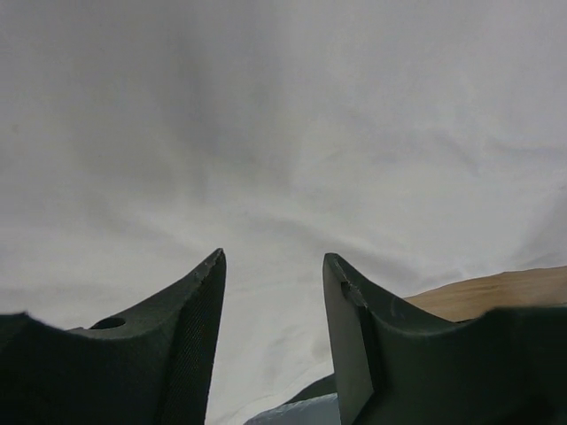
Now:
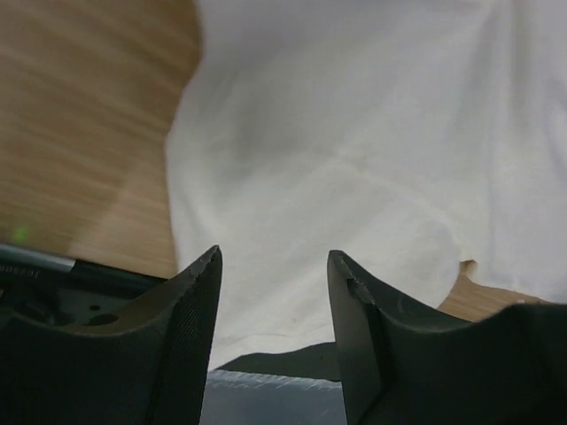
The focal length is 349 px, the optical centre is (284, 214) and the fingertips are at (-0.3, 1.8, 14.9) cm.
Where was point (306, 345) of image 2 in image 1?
[294, 394]
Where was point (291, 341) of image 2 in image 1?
[279, 396]
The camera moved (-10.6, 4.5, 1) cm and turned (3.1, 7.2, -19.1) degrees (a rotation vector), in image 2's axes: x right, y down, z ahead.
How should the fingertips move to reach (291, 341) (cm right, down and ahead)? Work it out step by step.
Same point in image 1: (279, 396)
Lens distortion: small
With the camera's turn undone = (279, 396) rotated by (-3.1, -7.2, 19.1) degrees = (169, 405)
Disparity in x = 169 - 291 = -122 px
Pixels from centre = 169 - 284 = -115 px
Depth = (focal length * move right - pixels from centre * move ahead) / disparity = (349 * (-10.6) - (-115) * 1) / (-122) = (-3699.4 - (-115)) / (-122) = -3584.4 / (-122) = 29.4 cm
Right of the camera = (x - centre x) * depth / focal length = (291 - 284) * 29.4 / 349 = 0.6 cm
Down from the camera = (y - centre y) * depth / focal length = (341 - 214) * 29.4 / 349 = 10.7 cm
Offset = (right, down, depth) - fingertips = (0.6, 10.7, 29.4) - (-0.3, 1.8, 14.9) = (0.9, 8.9, 14.5) cm
Is that point where the fingertips would close? no
